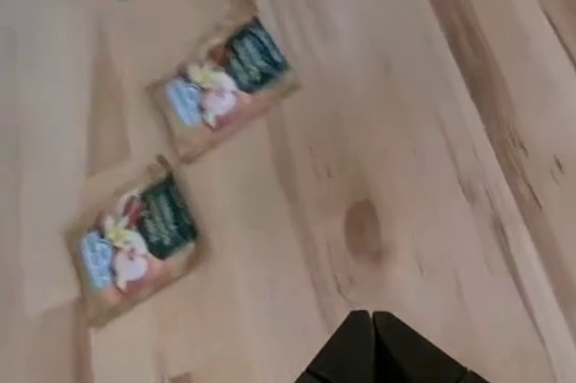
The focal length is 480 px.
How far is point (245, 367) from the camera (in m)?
0.22
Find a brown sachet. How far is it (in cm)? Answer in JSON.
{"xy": [234, 77], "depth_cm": 25.7}
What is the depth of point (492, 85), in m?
0.21
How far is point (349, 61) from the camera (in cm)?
24.1
